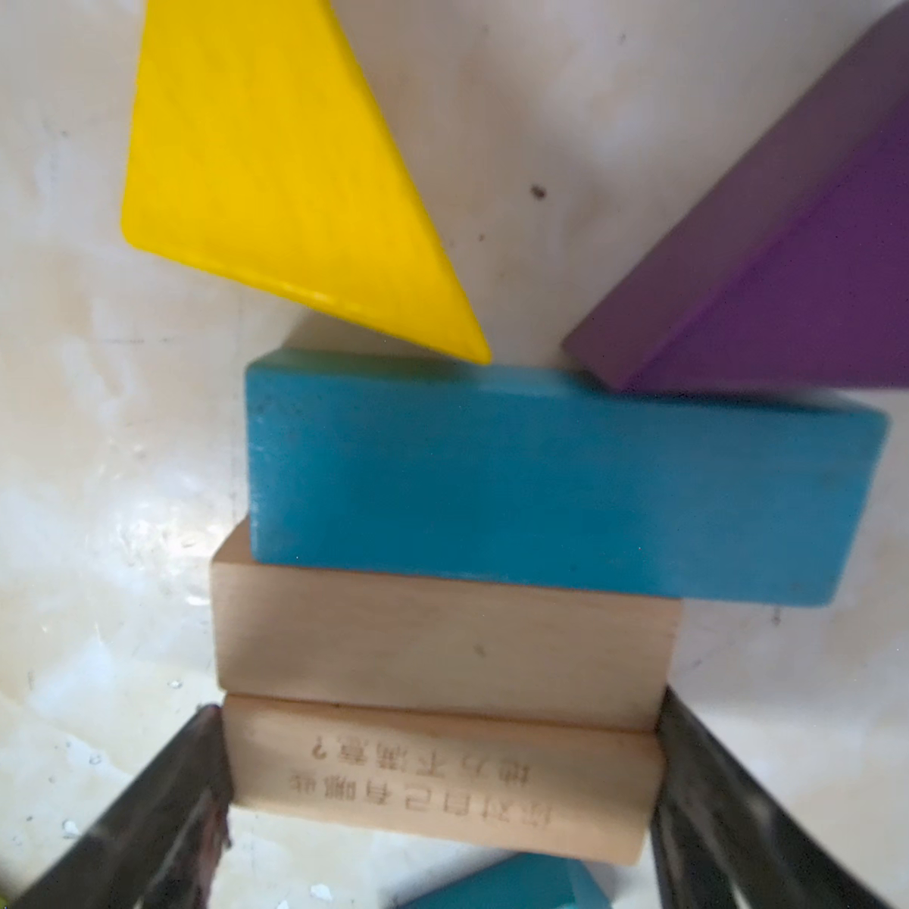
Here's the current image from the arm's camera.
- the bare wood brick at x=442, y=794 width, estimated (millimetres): 22
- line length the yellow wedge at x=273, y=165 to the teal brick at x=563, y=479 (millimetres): 51
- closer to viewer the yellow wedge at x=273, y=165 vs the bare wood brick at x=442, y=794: yellow wedge
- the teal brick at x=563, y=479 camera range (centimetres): 7.3
